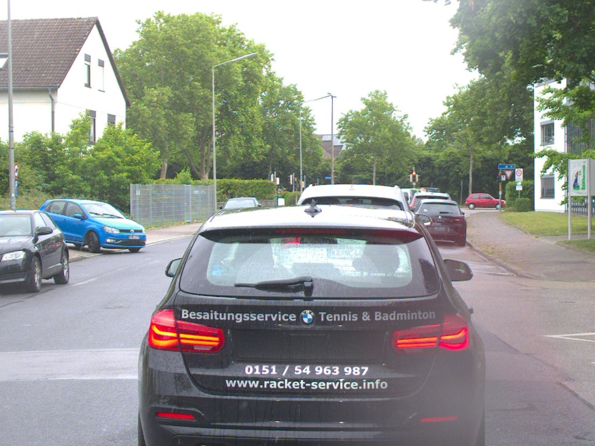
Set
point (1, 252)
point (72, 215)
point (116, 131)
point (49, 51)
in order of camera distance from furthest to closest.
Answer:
1. point (49, 51)
2. point (116, 131)
3. point (72, 215)
4. point (1, 252)

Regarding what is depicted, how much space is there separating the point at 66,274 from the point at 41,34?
4407 centimetres

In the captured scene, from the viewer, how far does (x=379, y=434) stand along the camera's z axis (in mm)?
6179

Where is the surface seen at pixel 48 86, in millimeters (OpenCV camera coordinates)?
(-11249, -6148, 62147)

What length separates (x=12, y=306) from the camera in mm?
19976

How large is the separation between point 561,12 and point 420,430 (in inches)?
1014

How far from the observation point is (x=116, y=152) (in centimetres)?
5777

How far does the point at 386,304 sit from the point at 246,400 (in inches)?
30.4

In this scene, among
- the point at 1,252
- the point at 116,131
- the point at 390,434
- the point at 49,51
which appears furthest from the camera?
the point at 49,51

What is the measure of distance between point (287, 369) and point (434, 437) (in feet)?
2.41

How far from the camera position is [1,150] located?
2183 inches

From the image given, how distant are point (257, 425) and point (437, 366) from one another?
0.86m

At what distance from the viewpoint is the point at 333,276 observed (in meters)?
6.92

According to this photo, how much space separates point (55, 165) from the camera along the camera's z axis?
2297 inches

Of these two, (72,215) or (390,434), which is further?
(72,215)

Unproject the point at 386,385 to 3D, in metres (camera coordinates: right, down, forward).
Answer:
(0.41, 0.74, 6.33)

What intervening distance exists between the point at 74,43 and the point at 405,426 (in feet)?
202

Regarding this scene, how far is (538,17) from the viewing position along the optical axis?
102ft

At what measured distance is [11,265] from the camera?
73.0ft

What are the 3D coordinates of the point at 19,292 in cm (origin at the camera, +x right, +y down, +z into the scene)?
(-467, 115, 2305)

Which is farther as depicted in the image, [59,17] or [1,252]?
[59,17]

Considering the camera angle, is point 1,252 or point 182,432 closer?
point 182,432

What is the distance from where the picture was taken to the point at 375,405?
6.25 m
